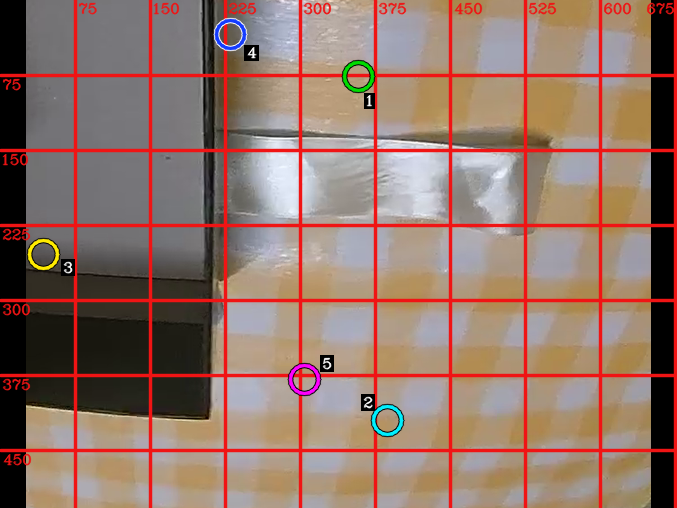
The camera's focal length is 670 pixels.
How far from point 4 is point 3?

Approximately 4.3in

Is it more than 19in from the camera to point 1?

No

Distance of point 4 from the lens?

Approximately 7.8in

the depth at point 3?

Approximately 9.2in

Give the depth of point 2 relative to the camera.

Approximately 11.8in

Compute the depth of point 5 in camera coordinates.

Approximately 11.0in

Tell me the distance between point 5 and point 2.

Approximately 1.9in

